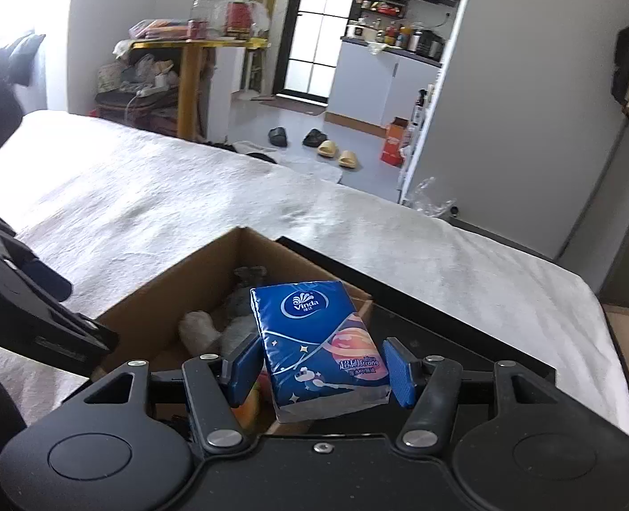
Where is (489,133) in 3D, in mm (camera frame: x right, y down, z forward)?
(728, -516, 1186)

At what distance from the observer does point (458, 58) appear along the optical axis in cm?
107.4

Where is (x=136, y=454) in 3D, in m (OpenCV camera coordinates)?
(-0.033, 0.036, 0.046)

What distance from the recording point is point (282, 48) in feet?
8.405

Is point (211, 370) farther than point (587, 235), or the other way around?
point (587, 235)

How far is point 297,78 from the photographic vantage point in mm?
2746

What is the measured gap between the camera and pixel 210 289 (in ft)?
0.970

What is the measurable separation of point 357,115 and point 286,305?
2.518m

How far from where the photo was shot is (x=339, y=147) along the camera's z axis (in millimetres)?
2007

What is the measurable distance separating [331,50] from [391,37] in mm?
574

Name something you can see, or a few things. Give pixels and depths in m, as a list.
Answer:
- black tray [470,347]: 0.344 m
- open cardboard box [160,301]: 0.240 m
- white bed [135,200]: 0.486 m
- blue tissue pack [319,347]: 0.116 m

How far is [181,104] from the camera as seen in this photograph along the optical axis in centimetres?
101.5

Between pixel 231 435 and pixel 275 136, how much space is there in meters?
1.942

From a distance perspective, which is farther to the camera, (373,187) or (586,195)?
(373,187)

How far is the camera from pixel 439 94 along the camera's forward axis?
118.4cm

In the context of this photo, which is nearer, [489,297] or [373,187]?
[489,297]

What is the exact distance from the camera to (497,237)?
4.566 ft

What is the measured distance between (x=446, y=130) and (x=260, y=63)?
81.25 inches
